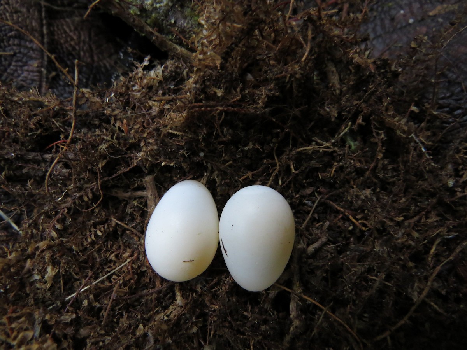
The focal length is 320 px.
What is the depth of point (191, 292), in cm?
6.4
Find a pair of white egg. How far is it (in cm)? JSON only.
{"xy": [236, 229], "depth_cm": 5.8}
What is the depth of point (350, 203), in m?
0.065
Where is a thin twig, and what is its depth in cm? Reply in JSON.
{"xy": [71, 130], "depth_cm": 6.8}
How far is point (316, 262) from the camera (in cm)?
6.2
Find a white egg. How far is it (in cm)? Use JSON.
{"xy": [256, 236], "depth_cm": 5.7}
